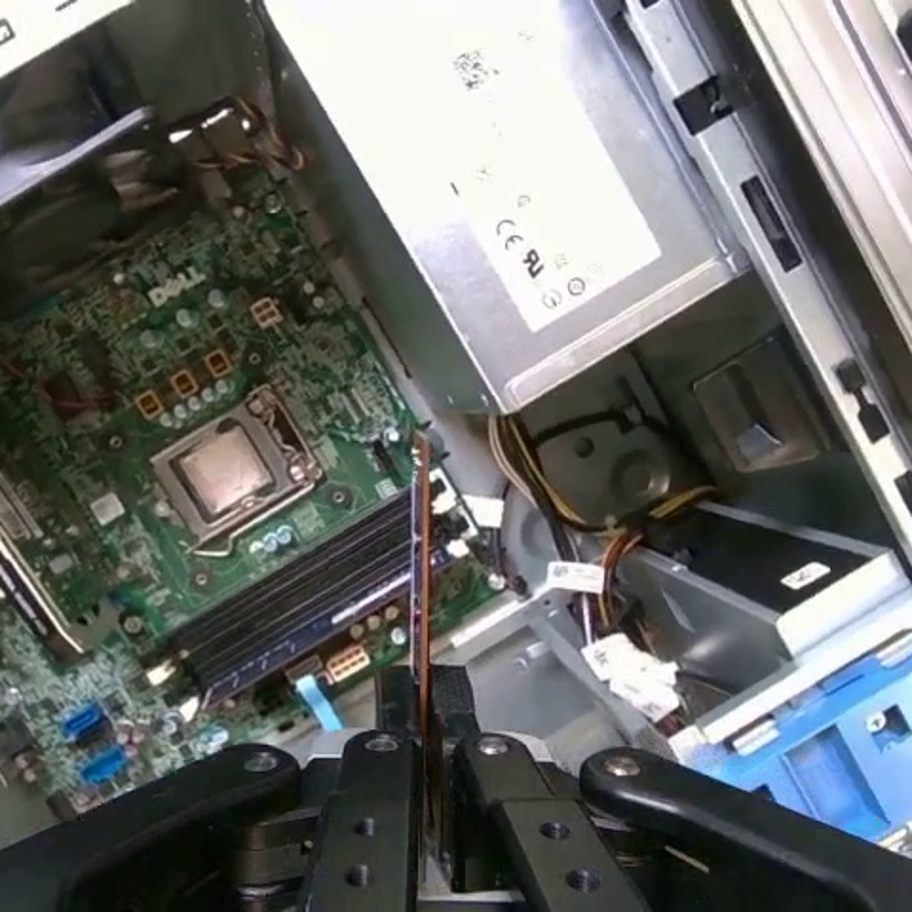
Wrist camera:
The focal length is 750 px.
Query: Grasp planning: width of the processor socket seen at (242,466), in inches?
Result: Approximately 2.7 inches
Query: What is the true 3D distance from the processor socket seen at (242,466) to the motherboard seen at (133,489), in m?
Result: Approximately 0.052 meters
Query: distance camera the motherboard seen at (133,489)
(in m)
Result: Approximately 0.349 meters
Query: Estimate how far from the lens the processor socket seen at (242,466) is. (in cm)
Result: Approximately 34.5 centimeters
